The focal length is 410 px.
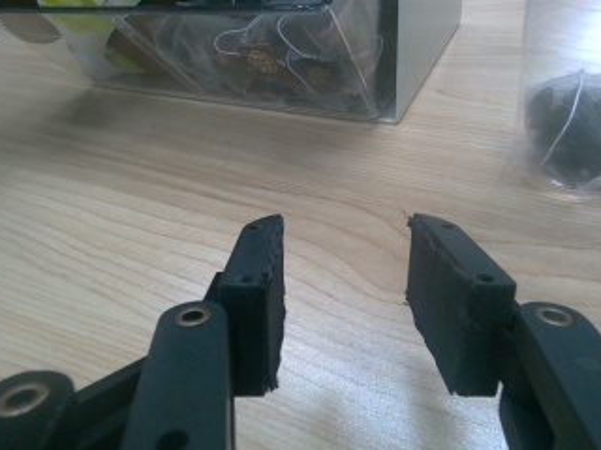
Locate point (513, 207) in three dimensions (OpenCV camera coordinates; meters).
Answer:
(0.086, -0.007, 0.161)

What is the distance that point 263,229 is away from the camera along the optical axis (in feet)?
0.321

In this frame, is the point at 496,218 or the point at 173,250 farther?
the point at 173,250

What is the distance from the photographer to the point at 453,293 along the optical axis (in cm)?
7.7

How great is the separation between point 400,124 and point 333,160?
0.138 feet

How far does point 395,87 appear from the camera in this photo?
0.654 feet

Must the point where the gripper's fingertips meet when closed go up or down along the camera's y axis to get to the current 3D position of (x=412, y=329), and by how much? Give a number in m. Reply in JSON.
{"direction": "down", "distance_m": 0.026}

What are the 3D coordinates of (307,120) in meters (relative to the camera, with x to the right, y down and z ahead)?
(0.004, -0.060, 0.233)

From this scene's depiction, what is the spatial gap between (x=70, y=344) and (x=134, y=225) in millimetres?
62

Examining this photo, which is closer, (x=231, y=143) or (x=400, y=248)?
(x=400, y=248)

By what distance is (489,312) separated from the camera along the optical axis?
72 mm

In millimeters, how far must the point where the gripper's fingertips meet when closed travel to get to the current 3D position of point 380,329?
40

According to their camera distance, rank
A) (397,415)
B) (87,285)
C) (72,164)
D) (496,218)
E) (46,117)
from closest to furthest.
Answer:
(397,415)
(496,218)
(87,285)
(72,164)
(46,117)

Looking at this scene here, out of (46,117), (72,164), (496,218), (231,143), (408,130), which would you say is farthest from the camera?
(46,117)

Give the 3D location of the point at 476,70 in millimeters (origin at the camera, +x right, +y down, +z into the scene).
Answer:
(102, -90, 233)

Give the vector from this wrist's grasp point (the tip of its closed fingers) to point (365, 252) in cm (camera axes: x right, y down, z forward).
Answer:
(1.4, 0.2, 4.9)

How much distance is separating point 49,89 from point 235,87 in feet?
0.691

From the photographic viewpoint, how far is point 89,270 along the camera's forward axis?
0.618ft

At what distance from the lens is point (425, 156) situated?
0.192 meters

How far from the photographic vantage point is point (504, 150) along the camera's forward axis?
183 mm

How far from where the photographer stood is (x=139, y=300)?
0.557ft

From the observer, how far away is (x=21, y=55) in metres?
0.433

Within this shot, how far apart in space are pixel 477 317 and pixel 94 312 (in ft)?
0.507

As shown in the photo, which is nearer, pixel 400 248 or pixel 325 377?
pixel 325 377

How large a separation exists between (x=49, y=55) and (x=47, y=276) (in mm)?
205

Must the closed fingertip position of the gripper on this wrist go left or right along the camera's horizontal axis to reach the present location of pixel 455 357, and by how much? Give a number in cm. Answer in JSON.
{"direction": "right", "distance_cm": 1.7}

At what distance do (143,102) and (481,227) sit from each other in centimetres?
24.5
